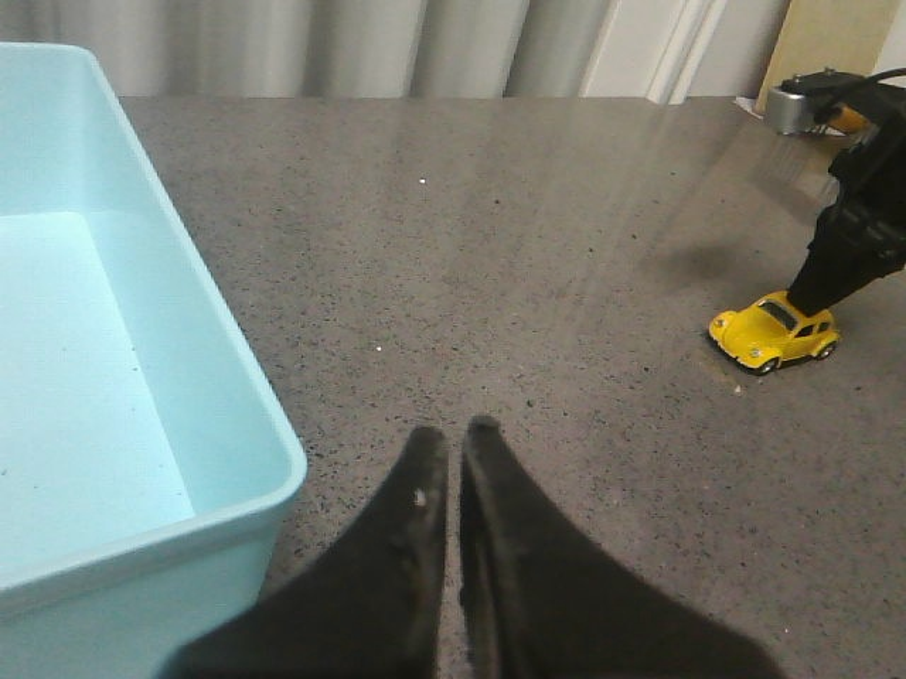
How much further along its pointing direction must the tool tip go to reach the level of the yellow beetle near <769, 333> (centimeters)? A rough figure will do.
About 32 cm.

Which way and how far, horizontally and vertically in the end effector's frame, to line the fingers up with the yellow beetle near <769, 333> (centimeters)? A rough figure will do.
Right: 21 cm, then down: 10 cm.

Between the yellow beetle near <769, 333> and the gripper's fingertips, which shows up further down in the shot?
The gripper's fingertips.

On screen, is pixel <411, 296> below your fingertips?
No.

